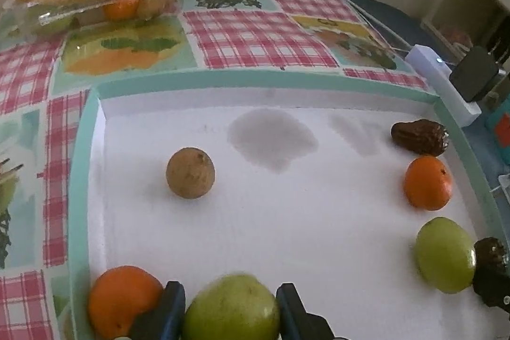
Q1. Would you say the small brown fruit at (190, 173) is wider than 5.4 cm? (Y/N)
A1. N.

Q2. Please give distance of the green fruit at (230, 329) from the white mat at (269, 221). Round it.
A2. 8 cm.

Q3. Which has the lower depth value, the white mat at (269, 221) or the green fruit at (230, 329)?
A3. The green fruit.

